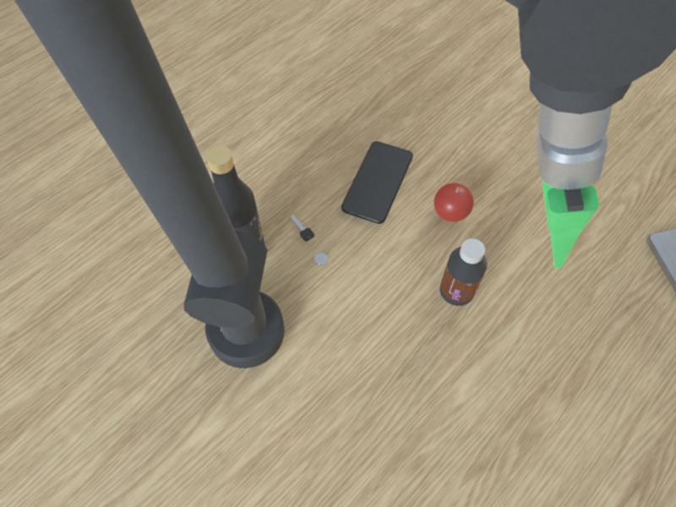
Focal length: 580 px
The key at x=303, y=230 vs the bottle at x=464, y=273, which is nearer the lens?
The bottle.

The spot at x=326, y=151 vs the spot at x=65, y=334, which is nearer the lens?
The spot at x=65, y=334.

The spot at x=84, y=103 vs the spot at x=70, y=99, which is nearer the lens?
The spot at x=84, y=103.

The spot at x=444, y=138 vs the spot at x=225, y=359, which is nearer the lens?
The spot at x=225, y=359.

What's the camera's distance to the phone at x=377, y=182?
94.3 centimeters.

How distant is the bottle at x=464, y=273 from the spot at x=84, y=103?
51.6 centimeters.

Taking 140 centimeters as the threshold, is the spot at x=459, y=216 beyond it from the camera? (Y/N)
N.

